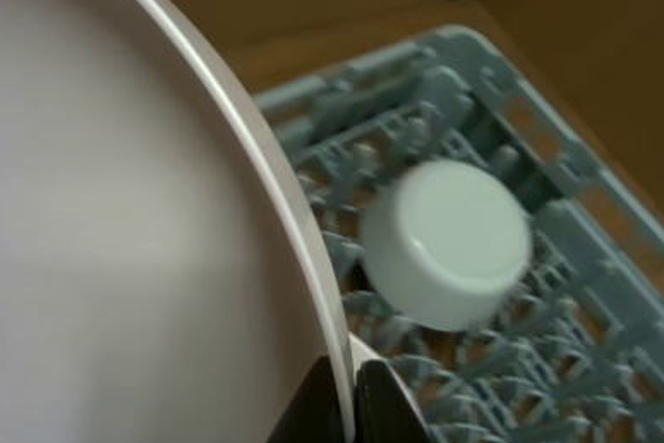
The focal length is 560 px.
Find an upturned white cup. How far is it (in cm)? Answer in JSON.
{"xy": [443, 242], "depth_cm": 34.4}
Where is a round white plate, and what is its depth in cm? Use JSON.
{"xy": [28, 222], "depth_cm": 12.2}
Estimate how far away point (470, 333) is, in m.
0.40
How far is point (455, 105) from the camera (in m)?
0.46
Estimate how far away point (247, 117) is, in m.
0.08
